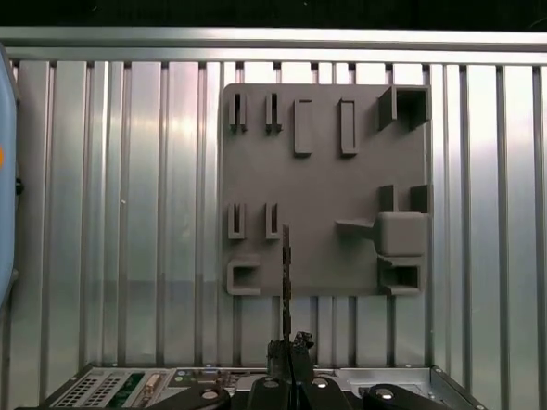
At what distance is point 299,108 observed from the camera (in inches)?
14.55

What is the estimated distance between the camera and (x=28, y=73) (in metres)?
0.376

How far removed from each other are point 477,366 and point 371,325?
0.119 metres

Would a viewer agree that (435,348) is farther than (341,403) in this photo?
Yes

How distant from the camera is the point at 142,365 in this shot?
1.214 ft

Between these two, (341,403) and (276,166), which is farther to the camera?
(276,166)

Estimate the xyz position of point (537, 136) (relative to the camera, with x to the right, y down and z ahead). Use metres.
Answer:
(0.282, -0.073, 0.395)

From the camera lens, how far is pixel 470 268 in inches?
15.21

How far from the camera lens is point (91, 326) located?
37.0 cm

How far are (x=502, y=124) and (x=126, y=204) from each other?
406 mm

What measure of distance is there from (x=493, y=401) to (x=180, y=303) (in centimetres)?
33.9

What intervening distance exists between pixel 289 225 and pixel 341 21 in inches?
42.69

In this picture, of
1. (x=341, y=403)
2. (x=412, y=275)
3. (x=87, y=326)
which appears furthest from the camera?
(x=87, y=326)

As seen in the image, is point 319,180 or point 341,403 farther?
point 319,180

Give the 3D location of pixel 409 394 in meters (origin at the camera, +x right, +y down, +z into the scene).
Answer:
(0.040, 0.057, 0.110)

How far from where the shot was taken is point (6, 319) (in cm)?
36.7

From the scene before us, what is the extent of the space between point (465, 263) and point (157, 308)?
12.74 inches

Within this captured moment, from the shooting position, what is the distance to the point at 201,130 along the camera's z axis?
0.381m

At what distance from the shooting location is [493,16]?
1.266 m

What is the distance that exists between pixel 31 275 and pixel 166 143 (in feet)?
0.636

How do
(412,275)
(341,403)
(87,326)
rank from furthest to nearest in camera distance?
(87,326), (412,275), (341,403)

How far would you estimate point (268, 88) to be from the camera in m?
0.379

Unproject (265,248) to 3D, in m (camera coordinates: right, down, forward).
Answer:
(-0.008, 0.044, 0.374)
